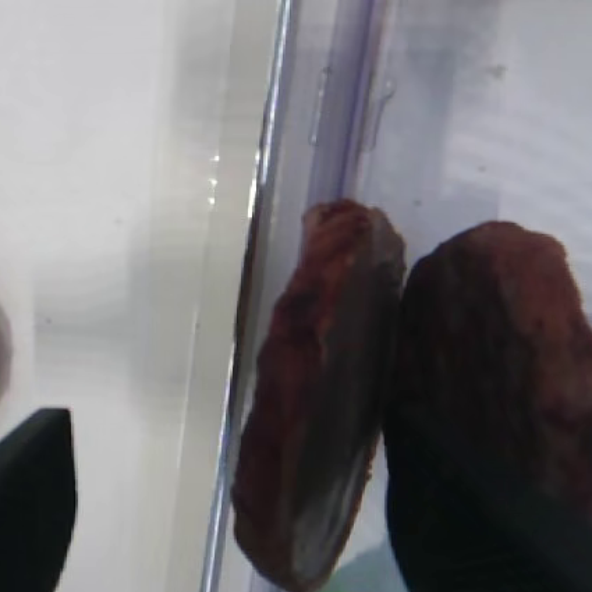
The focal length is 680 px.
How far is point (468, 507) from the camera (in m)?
0.088
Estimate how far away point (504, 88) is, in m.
0.192
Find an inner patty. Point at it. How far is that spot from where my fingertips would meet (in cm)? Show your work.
Where the fingertips would meet: at (231, 452), depth ≈ 12.2 cm
Inner patty: at (322, 472), depth ≈ 12.9 cm
Forward = object depth − fingertip depth = 12.9 − 12.2 = 0.7 cm
Right of the fingertips ≈ 1.7 cm
Down from the fingertips ≈ 0.5 cm
Total distance = √(forward² + right² + down²) = √(0.7² + 1.7² + 0.5²) = 1.9 cm
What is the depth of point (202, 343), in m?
0.202
